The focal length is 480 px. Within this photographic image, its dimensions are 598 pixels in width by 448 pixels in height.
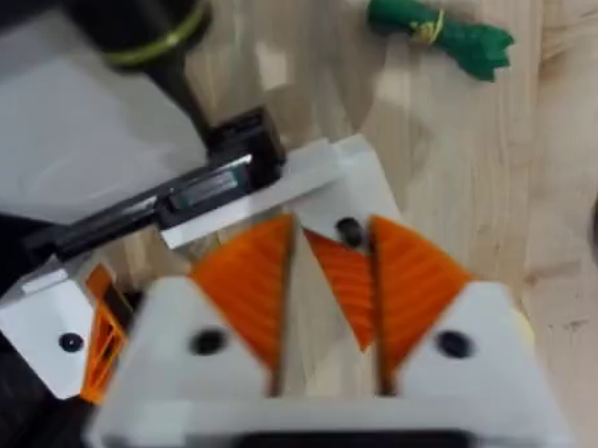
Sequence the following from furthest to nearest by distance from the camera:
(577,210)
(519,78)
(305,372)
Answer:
(305,372) > (577,210) > (519,78)

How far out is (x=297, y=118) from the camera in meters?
0.35

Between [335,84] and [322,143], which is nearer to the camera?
[322,143]

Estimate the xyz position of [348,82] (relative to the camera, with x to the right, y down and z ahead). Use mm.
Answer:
(36, -101, 340)

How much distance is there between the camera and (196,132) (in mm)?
158

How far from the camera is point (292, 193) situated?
175 mm

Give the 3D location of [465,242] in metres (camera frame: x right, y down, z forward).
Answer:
(0.135, 0.015, 0.384)

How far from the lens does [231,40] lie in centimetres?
33.4

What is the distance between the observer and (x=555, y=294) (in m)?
0.40

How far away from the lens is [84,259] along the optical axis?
21.5 centimetres

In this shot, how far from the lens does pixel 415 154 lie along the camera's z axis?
0.36 metres

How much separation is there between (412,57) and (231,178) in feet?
0.71

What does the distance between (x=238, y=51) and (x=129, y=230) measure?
198mm

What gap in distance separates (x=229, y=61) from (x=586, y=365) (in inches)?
15.84

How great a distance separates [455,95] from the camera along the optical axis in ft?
1.12

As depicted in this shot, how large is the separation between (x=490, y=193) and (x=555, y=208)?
0.175 feet

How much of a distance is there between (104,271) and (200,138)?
98 mm

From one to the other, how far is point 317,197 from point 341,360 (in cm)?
28.1

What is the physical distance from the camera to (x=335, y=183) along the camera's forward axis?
7.25 inches

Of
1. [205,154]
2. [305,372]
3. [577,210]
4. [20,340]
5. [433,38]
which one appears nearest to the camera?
[205,154]

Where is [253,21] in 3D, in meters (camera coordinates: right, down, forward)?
(-0.031, -0.139, 0.328)

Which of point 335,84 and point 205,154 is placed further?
point 335,84

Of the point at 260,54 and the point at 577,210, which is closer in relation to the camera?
the point at 260,54
